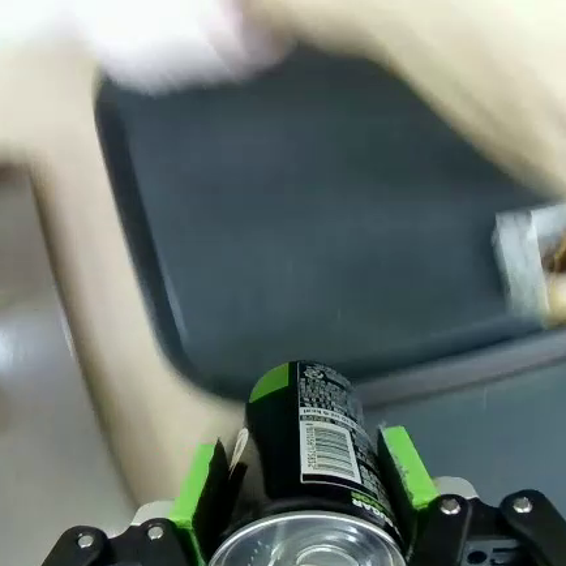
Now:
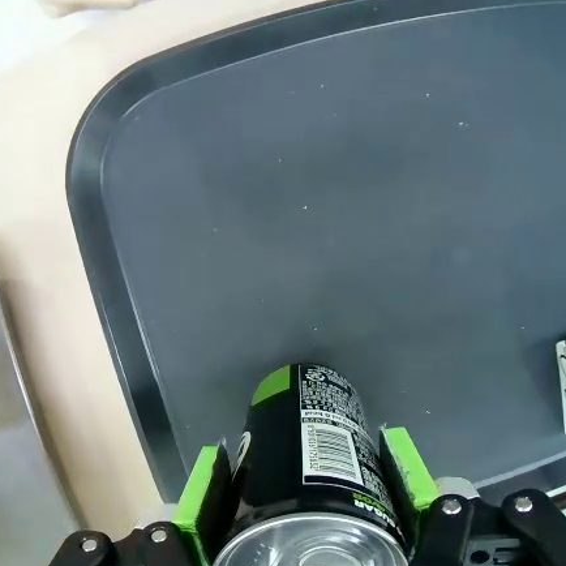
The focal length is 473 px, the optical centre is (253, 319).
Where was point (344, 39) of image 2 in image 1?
out of view
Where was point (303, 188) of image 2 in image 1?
[265, 85]
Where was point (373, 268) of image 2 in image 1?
[322, 144]
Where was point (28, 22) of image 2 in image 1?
out of view
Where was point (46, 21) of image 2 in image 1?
out of view
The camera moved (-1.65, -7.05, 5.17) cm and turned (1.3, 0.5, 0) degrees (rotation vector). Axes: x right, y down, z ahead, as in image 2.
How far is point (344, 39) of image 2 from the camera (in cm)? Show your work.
In image 1: out of view, so can't triangulate
Depth ≈ 18.8 cm
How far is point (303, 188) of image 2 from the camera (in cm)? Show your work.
In image 1: (265, 85)
Lens distortion: too large to triangulate
Depth ≈ 19.8 cm
